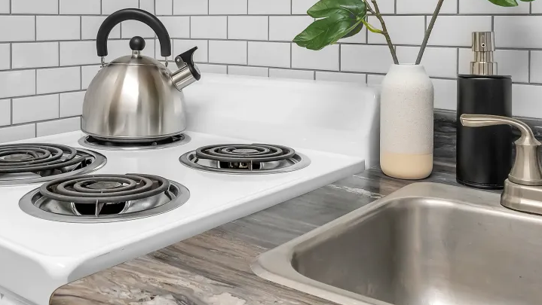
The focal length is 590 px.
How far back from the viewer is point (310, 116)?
133 cm

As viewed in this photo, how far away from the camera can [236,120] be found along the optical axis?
1.45 metres

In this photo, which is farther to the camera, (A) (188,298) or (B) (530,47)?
(B) (530,47)

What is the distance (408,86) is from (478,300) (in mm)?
394

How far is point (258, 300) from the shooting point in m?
0.61

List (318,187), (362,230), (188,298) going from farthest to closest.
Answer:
(318,187), (362,230), (188,298)

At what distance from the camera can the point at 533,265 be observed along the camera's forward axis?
0.89 m

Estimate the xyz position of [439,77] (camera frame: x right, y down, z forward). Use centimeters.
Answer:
(36, -16, 126)

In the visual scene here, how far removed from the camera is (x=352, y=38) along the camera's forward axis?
54.3 inches

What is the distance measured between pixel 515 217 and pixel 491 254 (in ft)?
0.23

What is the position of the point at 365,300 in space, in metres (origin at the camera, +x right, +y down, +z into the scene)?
(0.10, 0.15, 0.62)

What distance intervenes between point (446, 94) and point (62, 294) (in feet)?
2.94

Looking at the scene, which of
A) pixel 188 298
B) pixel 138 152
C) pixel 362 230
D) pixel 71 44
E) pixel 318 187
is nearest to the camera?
pixel 188 298

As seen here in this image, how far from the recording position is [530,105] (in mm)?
1146

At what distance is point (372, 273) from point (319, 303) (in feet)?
1.08

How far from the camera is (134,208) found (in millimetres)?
906

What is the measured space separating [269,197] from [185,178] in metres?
0.19

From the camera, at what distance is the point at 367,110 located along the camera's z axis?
124cm

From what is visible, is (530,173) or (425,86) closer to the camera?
(530,173)

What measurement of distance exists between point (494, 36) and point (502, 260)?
436mm

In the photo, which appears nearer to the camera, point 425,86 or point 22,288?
point 22,288

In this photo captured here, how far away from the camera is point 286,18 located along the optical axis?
1.49 meters

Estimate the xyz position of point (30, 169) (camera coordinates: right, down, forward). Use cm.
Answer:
(-42, 3, 106)
